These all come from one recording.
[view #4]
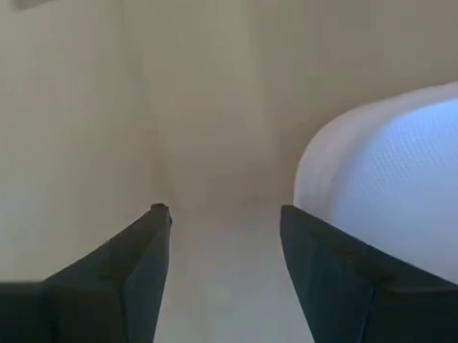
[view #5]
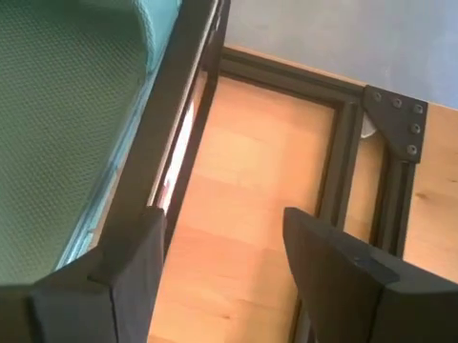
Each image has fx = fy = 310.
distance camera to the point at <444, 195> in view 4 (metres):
0.124
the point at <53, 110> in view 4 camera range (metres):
0.123
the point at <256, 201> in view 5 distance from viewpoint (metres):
0.284
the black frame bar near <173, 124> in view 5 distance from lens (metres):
0.099
